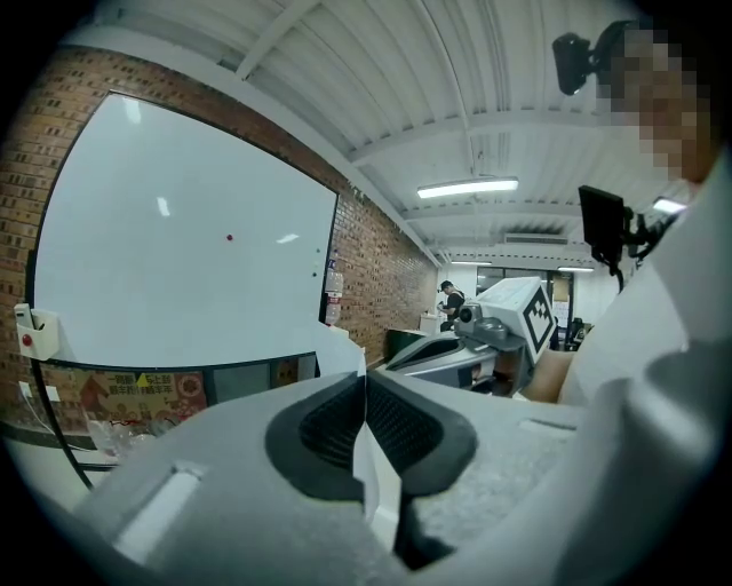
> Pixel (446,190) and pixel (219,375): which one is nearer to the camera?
pixel (219,375)
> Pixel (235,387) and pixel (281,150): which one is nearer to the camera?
pixel (235,387)
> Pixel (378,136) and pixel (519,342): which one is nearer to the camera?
pixel (519,342)
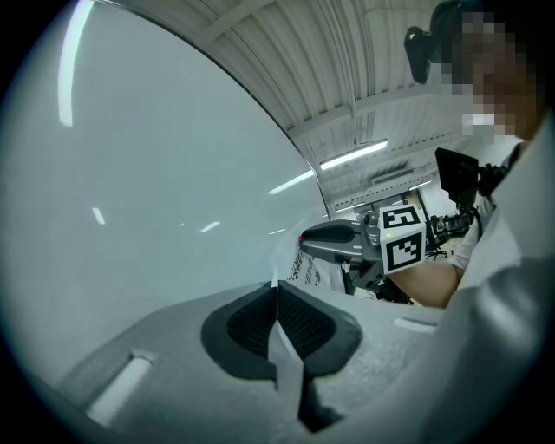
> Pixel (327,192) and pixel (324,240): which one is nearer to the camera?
pixel (324,240)
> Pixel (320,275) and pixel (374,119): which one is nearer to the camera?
pixel (320,275)
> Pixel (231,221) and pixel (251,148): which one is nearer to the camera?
pixel (231,221)
